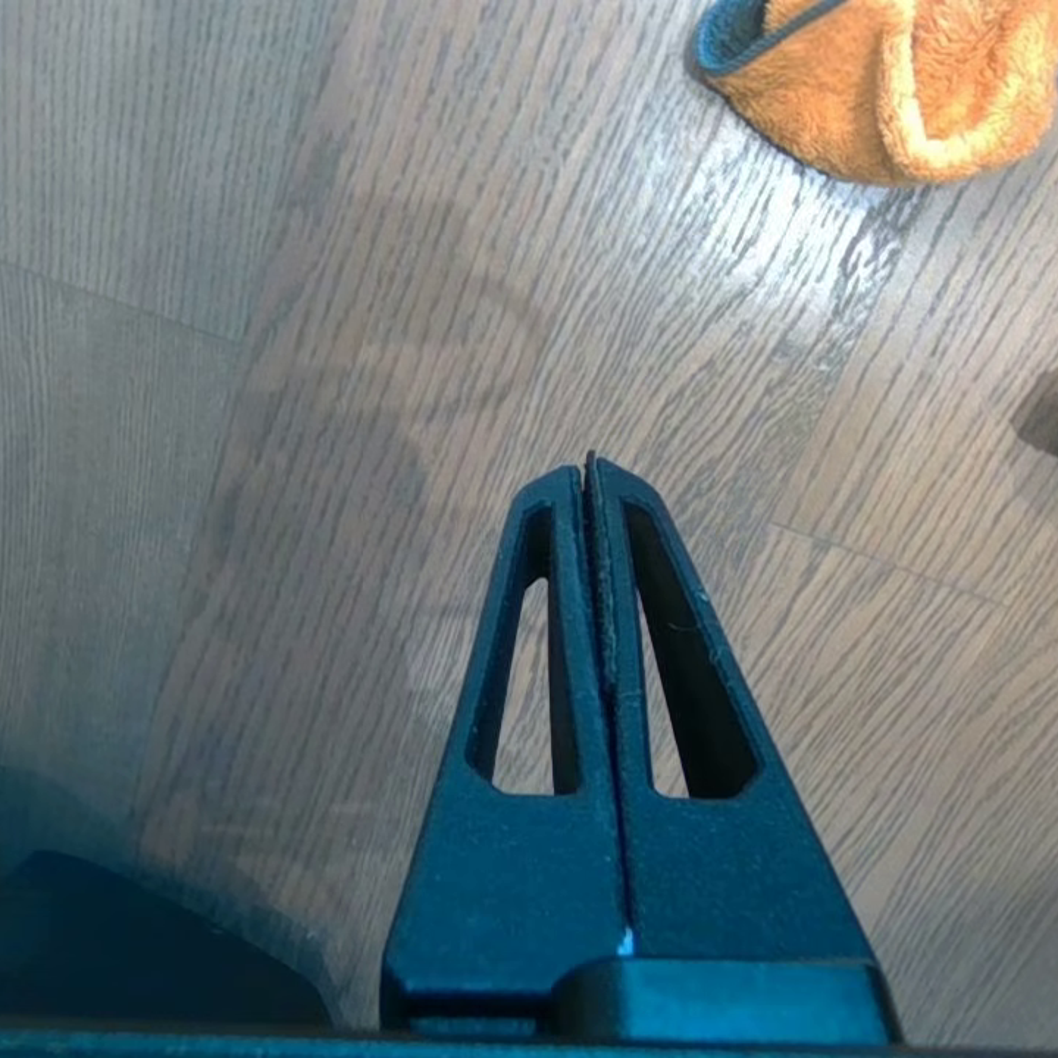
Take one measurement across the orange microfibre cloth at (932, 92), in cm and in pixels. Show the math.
True size ≈ 11.6 cm
Opposite edges: (720, 92), (1055, 92)
Size in the image = 1055 - 720 = 335 px
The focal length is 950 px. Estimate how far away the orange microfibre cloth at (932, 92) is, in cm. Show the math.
Depth = focal length · true size / size in the image = 950 · 11.6 / 335 = 32.9 cm
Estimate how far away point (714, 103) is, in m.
0.373
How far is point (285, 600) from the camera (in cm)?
46.0
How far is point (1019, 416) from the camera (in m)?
0.413
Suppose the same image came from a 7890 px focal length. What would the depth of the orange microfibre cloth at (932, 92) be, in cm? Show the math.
Depth = focal length · true size / size in the image = 7890 · 11.6 / 335 = 273.2 cm
